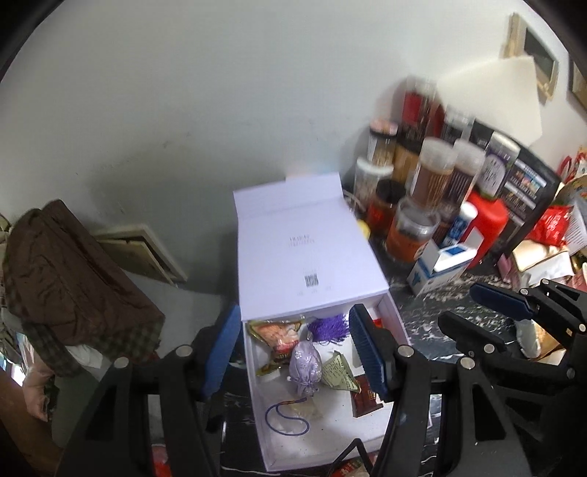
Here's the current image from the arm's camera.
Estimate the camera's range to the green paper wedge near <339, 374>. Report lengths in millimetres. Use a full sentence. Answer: In this image, the depth of the green paper wedge near <339, 374> is roughly 276 mm.
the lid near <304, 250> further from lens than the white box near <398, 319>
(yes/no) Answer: Yes
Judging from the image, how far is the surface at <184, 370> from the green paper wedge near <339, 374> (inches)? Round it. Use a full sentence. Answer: The distance from the surface at <184, 370> to the green paper wedge near <339, 374> is 11 in.
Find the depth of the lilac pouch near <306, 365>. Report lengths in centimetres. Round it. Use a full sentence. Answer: The estimated depth of the lilac pouch near <306, 365> from the camera is 25 cm.
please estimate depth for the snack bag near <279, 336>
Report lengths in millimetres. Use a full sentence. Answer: From the viewpoint of this photo, the snack bag near <279, 336> is 285 mm away.
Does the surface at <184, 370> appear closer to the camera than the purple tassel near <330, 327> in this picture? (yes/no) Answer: Yes
